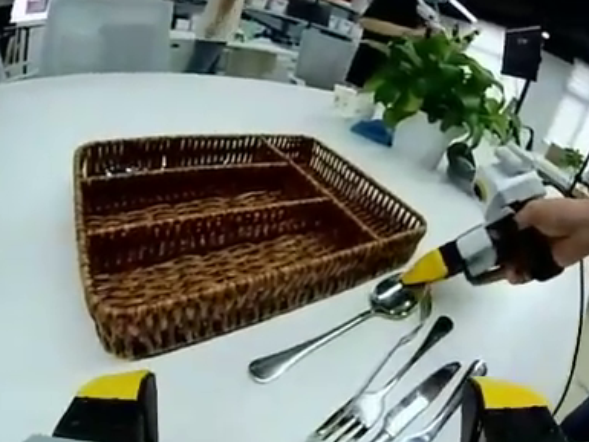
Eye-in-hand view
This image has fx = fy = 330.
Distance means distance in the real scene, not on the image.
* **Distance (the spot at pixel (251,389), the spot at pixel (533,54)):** 216.0 cm
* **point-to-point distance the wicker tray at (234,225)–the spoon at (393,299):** 17.0 cm
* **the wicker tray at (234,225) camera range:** 29.2 cm
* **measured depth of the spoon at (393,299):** 30.3 cm
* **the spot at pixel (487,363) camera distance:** 25.9 cm
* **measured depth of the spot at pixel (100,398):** 7.7 cm
